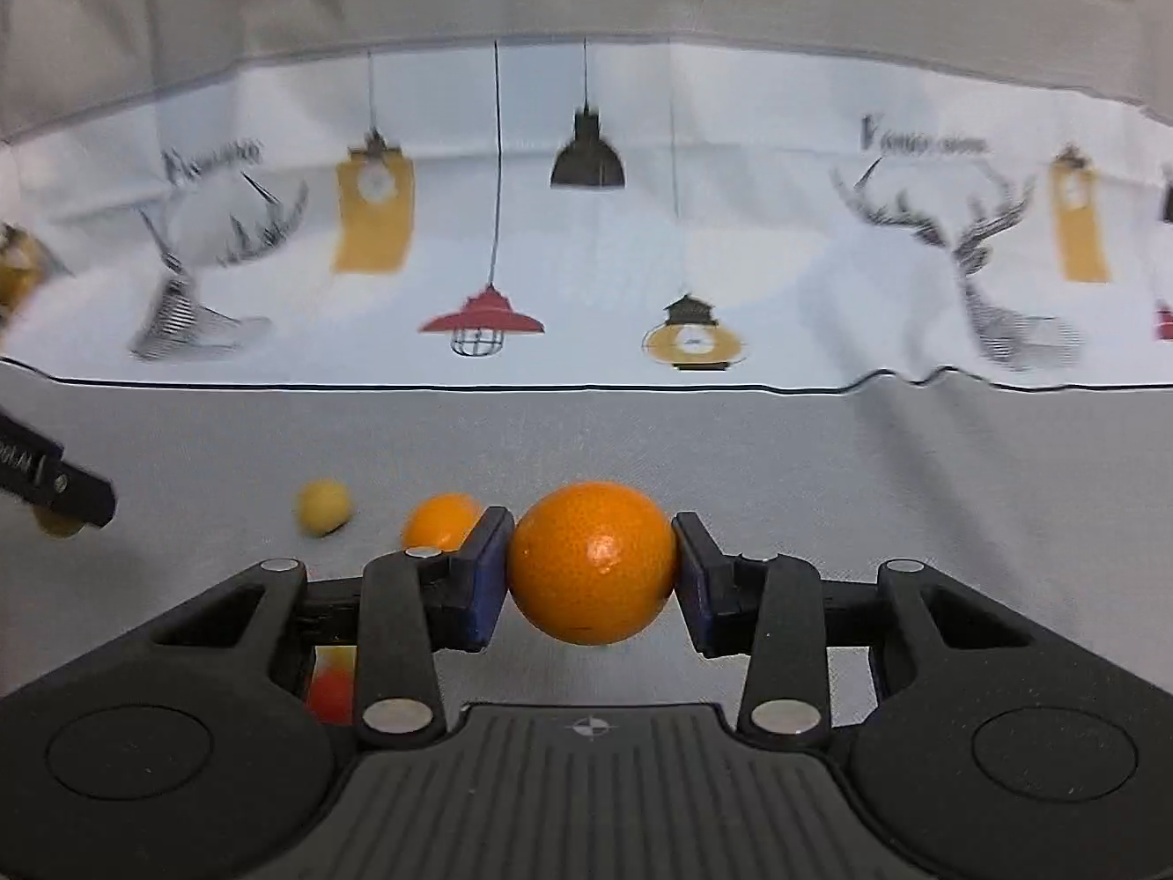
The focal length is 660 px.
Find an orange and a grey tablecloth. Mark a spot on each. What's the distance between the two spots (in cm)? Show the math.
Orange: at (593, 561), depth ≈ 11.7 cm
Grey tablecloth: at (997, 477), depth ≈ 30.2 cm
Difference in the image plane ≈ 21.5 cm
Depth difference = 30.2 - 11.7 = 18.5 cm
Distance = sqrt(difference in the image plane^2 + depth difference^2) = sqrt(21.5^2 + 18.5^2) = 28.4 cm
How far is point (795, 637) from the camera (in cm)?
7.4
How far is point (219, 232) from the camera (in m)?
0.479
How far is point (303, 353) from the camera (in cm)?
40.9
